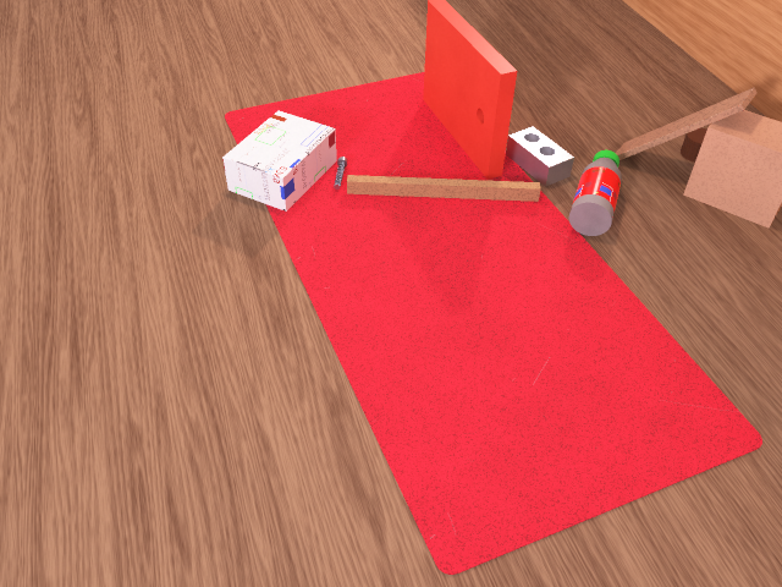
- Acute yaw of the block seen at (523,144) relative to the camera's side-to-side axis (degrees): 58
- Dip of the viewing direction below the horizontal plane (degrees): 46
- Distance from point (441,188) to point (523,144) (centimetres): 12.1
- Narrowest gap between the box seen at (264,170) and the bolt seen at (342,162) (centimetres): 0.5
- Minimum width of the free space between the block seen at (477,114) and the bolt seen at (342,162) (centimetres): 14.5
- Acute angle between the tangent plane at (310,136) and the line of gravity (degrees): 90
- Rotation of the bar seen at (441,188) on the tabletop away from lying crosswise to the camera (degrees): 3
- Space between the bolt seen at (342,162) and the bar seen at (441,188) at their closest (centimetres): 0.7
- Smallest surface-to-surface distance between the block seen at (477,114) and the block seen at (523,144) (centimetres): 2.4
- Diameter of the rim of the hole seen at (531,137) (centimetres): 1.9
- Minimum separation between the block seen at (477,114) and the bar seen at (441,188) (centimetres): 2.6
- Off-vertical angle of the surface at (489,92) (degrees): 0
